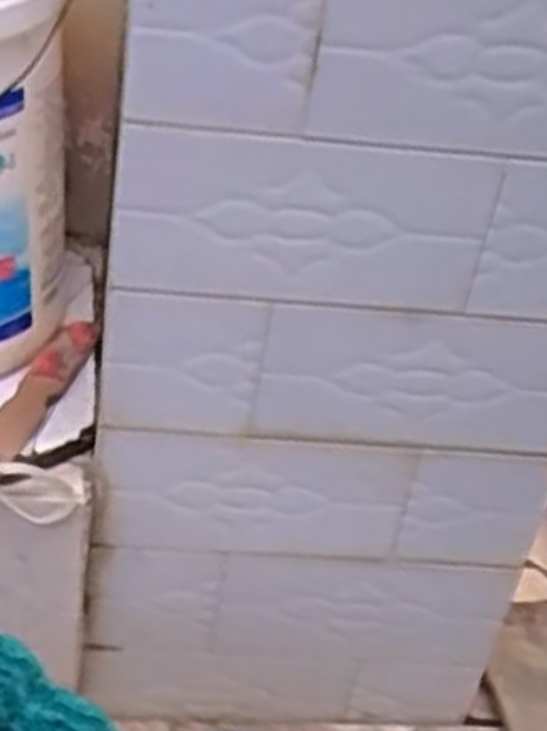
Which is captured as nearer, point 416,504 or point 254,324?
point 254,324

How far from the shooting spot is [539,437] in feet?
3.502

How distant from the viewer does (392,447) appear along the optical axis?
106.2 centimetres

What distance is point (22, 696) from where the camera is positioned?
1.023ft

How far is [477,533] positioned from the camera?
44.56 inches

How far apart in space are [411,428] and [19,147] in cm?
39.9

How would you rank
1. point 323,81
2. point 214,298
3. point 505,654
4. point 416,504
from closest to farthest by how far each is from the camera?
point 323,81 < point 214,298 < point 416,504 < point 505,654

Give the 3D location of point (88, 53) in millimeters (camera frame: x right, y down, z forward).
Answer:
(-185, -311, 1241)

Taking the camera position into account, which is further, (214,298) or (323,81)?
(214,298)

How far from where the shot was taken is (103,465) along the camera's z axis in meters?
1.058

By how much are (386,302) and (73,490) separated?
0.992ft

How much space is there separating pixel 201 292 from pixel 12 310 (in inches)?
9.13

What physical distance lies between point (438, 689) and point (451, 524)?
229 mm

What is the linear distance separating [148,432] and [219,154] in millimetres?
264

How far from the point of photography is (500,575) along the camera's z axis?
3.849 feet

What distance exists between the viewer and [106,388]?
3.292 ft

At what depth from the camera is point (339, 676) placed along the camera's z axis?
4.032ft

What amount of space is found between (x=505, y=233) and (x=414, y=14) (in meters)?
0.190

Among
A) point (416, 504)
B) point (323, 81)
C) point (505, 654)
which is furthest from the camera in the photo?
point (505, 654)

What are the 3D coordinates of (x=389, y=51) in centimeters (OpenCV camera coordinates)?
(7.8, -21.2, 85.2)

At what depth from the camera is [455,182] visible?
0.916m

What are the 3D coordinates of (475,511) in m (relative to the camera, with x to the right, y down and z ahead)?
(0.179, 0.130, 1.116)
